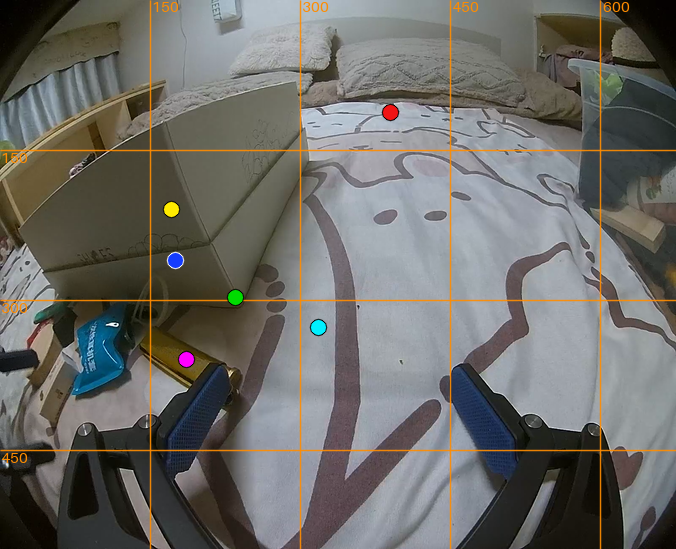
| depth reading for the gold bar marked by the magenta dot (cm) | 11.9 |
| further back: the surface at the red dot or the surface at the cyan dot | surface at the red dot |
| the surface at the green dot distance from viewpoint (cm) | 15.0 |
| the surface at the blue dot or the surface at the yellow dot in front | surface at the yellow dot |
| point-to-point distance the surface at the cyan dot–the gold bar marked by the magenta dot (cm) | 7.5 |
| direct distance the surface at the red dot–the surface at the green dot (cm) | 61.6 |
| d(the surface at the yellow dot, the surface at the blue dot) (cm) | 3.4 |
